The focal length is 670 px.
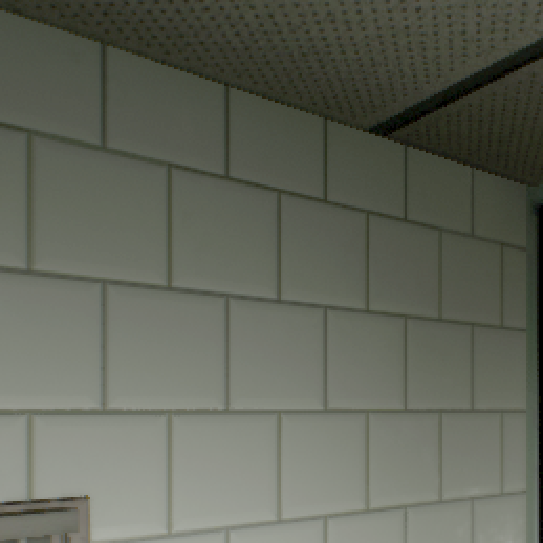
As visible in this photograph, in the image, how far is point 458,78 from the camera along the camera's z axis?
4.74ft

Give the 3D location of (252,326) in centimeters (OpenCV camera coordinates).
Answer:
(-3, 13, 153)

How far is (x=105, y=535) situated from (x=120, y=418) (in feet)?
0.74

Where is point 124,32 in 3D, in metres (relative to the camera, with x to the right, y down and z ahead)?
(-0.24, -0.41, 1.41)

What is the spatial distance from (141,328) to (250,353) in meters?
0.24

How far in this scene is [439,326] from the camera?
1.80 m

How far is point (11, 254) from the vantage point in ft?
4.37

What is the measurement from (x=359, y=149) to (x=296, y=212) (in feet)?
0.86

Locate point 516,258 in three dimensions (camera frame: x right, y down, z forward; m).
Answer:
(0.75, -0.04, 2.00)

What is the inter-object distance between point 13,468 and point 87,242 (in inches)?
17.1

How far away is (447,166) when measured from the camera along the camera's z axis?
1.90 metres

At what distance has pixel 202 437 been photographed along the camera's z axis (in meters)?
1.43

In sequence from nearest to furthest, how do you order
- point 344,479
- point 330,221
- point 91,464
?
1. point 91,464
2. point 344,479
3. point 330,221

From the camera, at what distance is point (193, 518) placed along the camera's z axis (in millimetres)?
1383

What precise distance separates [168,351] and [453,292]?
831 millimetres

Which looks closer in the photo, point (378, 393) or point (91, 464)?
point (91, 464)

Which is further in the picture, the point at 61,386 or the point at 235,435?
the point at 235,435

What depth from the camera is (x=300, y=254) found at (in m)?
1.62

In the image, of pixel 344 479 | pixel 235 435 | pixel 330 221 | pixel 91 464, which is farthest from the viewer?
pixel 330 221

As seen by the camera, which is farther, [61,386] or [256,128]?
[256,128]

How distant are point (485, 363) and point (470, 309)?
166mm

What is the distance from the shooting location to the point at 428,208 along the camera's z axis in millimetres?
1845

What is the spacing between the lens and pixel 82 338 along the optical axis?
4.45 feet
